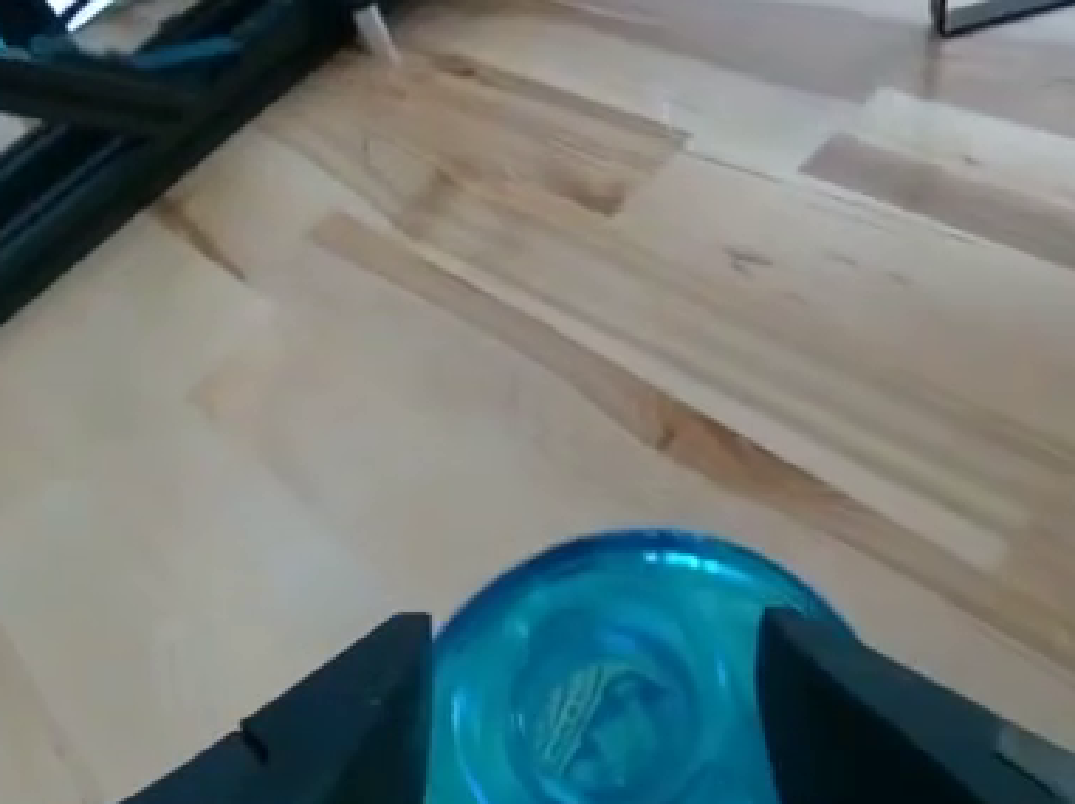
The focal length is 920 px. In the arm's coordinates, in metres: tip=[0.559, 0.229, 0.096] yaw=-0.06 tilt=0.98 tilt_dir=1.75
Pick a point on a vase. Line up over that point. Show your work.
Vase: pixel (622, 760)
Spot straight below the gripper: (630, 694)
Gap right in the image ≈ -0.002 m
Gap up in the image ≈ -0.008 m
Image right, in the arm's axes = (cos(yaw), sin(yaw)) = (cos(-0.06), sin(-0.06)) = (0.998, -0.060)
Image up, in the arm's axes = (-sin(yaw), cos(yaw)) = (0.060, 0.998)
Move = gap right × image right + gap up × image up = -0.002 × (0.998, -0.060) + (-0.008) × (0.060, 0.998) = (-0.002, -0.008) m
Target = tip + move = (0.559, 0.229) + (-0.002, -0.008) = (0.557, 0.221) m
Distance to move = √((-0.002)² + (-0.008)²) = 0.008 m
Lined up before moving (within 0.02 m)? 0.008 < 0.02, so yes
